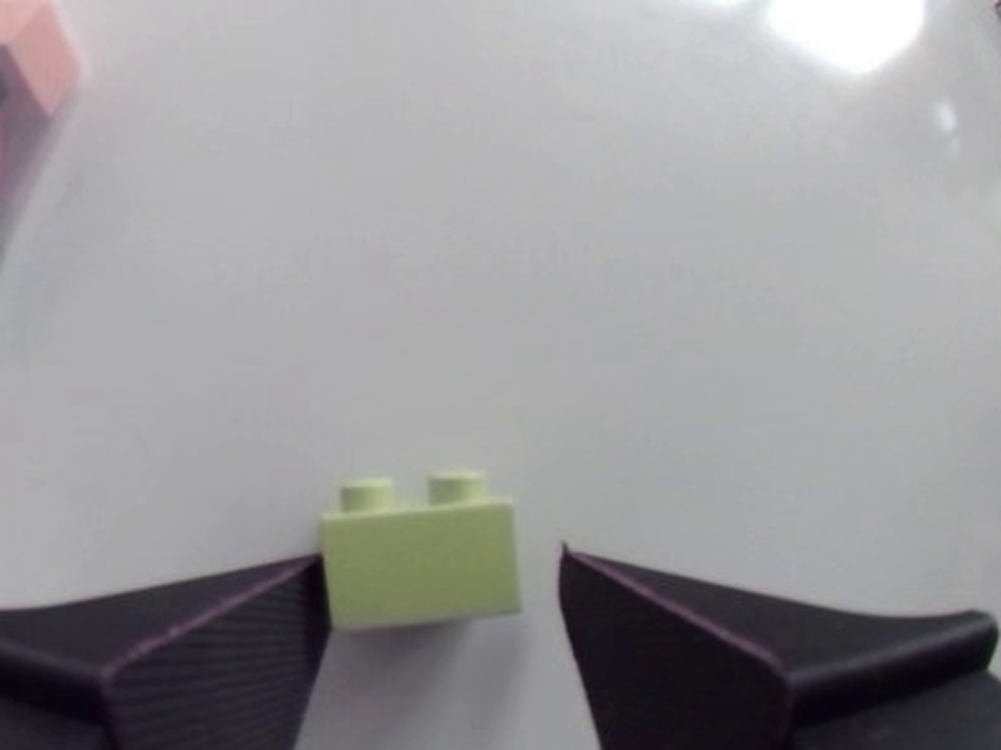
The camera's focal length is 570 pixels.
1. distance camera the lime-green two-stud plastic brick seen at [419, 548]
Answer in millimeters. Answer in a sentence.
The distance between the lens and the lime-green two-stud plastic brick seen at [419, 548] is 89 mm.
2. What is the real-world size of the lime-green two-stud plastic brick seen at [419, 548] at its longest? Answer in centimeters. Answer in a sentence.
The overall length of the lime-green two-stud plastic brick seen at [419, 548] works out to 3.1 cm.
